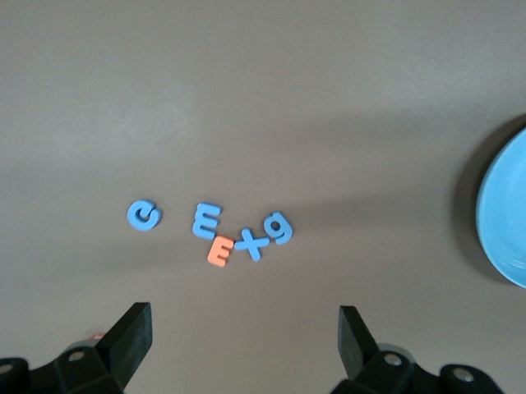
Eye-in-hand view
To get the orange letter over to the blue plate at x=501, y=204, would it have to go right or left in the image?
right
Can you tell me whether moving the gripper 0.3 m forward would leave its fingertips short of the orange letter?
No.
